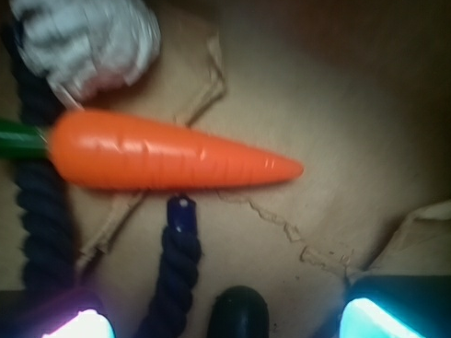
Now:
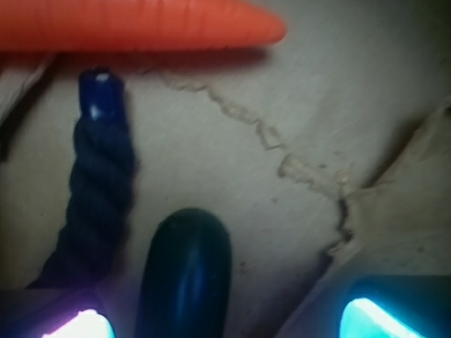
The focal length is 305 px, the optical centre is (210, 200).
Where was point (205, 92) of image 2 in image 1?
[248, 204]
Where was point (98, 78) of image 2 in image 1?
[180, 203]
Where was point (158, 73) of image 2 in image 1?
[215, 191]
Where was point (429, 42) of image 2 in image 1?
[405, 162]
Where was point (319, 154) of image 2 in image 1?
[329, 245]
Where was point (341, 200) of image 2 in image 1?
[346, 278]
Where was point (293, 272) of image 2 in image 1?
[313, 330]
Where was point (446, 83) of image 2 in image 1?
[420, 191]
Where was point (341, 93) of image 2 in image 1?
[342, 202]
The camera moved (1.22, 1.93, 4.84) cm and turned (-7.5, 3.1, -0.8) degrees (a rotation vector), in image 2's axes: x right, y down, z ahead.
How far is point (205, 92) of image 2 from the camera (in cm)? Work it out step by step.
Match in image 1: (248, 204)
Lens distortion: small
Without the rotation = (248, 204) rotated by (7.5, -3.1, 0.8) degrees = (232, 164)
Parallax in y = 164 - 92 = 72 px
Pixels from centre = 164 - 200 = -36 px
Depth = (focal length * move down - pixels from centre * move ahead) / parallax = (305 * 1.93 - (-36) * 4.84) / 72 = (588.65 - (-174.24)) / 72 = 762.89 / 72 = 10.6 cm
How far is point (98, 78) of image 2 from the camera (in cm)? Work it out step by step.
Match in image 1: (180, 203)
Lens distortion: small
Without the rotation = (180, 203) rotated by (7.5, -3.1, 0.8) degrees = (163, 162)
Parallax in y = 162 - 78 = 84 px
Pixels from centre = 162 - 200 = -38 px
Depth = (focal length * move down - pixels from centre * move ahead) / parallax = (305 * 1.93 - (-38) * 4.84) / 84 = (588.65 - (-183.92)) / 84 = 772.57 / 84 = 9.2 cm
